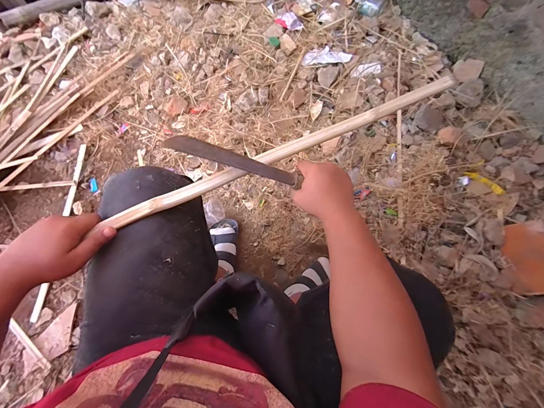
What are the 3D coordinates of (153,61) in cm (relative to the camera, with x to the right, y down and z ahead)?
(-45.9, -55.2, 95.5)

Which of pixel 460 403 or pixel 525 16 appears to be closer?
pixel 460 403

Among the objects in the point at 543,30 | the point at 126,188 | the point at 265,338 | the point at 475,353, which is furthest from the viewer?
the point at 543,30

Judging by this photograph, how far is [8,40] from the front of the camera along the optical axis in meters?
0.905

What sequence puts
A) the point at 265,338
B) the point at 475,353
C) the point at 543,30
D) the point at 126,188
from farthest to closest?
the point at 543,30
the point at 475,353
the point at 126,188
the point at 265,338

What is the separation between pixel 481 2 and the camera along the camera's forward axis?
32.35 inches

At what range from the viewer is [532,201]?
84.6 centimetres

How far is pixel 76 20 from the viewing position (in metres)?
0.958

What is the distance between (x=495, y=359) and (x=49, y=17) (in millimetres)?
1870

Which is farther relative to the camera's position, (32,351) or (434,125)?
(434,125)

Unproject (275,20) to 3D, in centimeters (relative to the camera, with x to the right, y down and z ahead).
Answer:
(1.6, -73.8, 99.4)

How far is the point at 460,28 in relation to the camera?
90.4 cm

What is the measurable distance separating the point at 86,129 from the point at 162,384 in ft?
3.054

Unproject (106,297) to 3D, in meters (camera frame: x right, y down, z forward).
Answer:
(-0.255, 0.143, 0.379)

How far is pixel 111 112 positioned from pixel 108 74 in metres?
0.155

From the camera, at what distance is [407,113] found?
85.8 cm

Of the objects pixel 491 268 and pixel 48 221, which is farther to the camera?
pixel 491 268

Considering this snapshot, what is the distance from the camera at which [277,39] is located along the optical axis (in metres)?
0.958

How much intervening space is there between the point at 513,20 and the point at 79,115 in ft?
4.857

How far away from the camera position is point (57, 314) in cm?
71.8

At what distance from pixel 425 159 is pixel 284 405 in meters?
0.788

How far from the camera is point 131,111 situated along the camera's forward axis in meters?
0.916

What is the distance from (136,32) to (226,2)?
38.9 cm
